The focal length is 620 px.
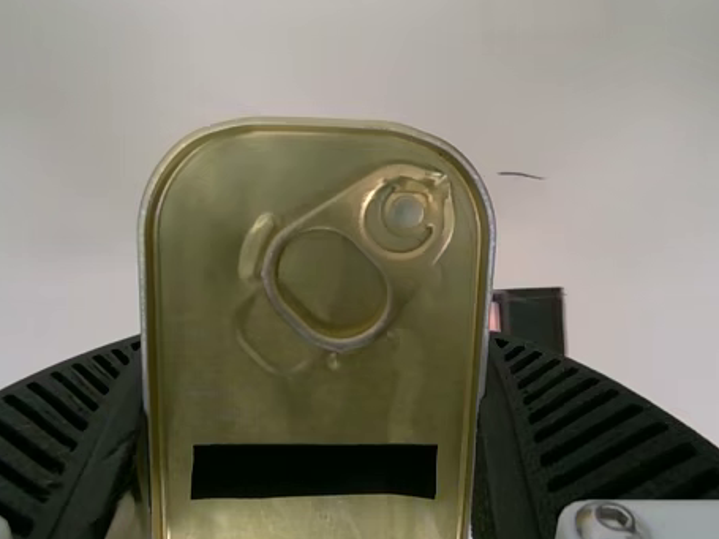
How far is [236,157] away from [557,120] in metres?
0.247

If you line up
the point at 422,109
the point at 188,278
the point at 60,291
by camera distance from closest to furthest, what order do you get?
the point at 188,278
the point at 60,291
the point at 422,109

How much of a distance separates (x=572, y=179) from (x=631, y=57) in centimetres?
7.1

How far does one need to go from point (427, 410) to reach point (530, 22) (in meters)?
0.259

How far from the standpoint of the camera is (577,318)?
310 mm

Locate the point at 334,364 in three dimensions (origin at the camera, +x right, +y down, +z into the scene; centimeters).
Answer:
(-0.4, 1.6, 10.2)

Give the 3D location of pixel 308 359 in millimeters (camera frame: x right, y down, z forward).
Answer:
(-8, 15, 101)

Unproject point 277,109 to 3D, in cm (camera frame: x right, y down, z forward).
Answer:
(-3.7, -7.2, 28.3)

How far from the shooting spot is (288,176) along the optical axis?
0.099 m

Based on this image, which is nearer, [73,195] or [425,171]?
[425,171]

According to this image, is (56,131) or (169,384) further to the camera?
(56,131)

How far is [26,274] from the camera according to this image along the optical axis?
0.262m

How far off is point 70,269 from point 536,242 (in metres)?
0.217

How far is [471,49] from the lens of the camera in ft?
0.985

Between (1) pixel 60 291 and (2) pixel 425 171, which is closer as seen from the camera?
(2) pixel 425 171

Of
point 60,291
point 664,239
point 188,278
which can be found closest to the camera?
point 188,278

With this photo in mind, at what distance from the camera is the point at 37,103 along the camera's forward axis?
26.4 cm

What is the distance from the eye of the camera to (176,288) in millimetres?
99

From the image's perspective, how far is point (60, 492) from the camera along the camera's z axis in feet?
0.260

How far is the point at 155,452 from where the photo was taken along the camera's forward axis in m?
0.100

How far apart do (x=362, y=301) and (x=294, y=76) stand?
0.207m

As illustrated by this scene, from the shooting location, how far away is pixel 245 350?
0.330ft

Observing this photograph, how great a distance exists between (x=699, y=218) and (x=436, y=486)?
0.282 meters
